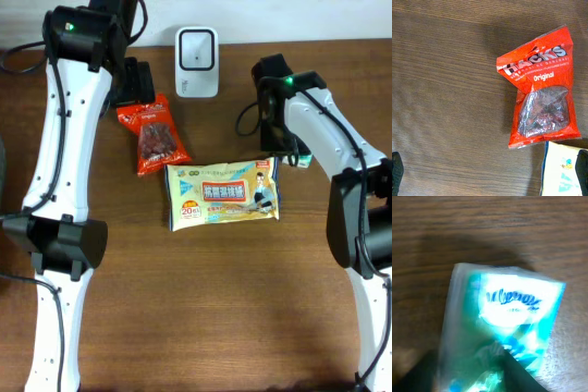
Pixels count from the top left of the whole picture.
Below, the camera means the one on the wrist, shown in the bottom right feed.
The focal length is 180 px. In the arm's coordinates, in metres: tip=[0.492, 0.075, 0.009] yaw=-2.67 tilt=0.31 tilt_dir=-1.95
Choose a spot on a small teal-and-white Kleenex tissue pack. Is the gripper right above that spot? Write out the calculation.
Small teal-and-white Kleenex tissue pack: at (504, 311)
Going straight down, the gripper lands at: (466, 358)
Offset right in the picture ≈ 0.014 m
Offset up in the picture ≈ 0.031 m
Picture right, in the arm's axes = (cos(yaw), sin(yaw)) = (cos(-2.67), sin(-2.67)) = (-0.891, -0.454)
Picture up, in the arm's axes = (-sin(yaw), cos(yaw)) = (0.454, -0.891)
Move = offset right × picture right + offset up × picture up = 0.014 × (-0.891, -0.454) + 0.031 × (0.454, -0.891) = (0.002, -0.034) m
Target = tip + move = (0.492, 0.075) + (0.002, -0.034) = (0.494, 0.041) m
Length of the move = √(0.002² + (-0.034)²) = 0.034 m
Lined up (within 0.02 m)? 0.034 ≥ 0.02, so no
